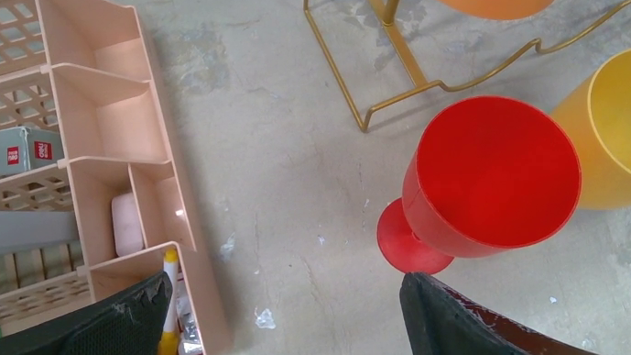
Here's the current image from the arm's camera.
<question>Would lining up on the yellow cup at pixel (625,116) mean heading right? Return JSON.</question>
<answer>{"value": true}</answer>
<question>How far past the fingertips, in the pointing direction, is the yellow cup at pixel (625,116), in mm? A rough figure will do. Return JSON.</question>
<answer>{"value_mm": 141}</answer>
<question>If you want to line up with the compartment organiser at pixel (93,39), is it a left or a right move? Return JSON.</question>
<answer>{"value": "left"}</answer>
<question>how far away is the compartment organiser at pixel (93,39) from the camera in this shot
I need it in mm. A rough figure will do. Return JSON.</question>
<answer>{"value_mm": 383}</answer>
